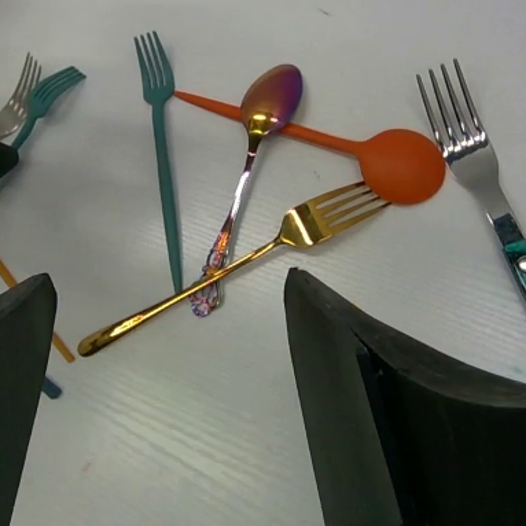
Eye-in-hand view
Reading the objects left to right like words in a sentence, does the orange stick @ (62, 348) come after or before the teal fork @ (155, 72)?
before
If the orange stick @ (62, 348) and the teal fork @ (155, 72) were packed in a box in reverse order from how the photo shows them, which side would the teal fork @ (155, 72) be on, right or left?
left
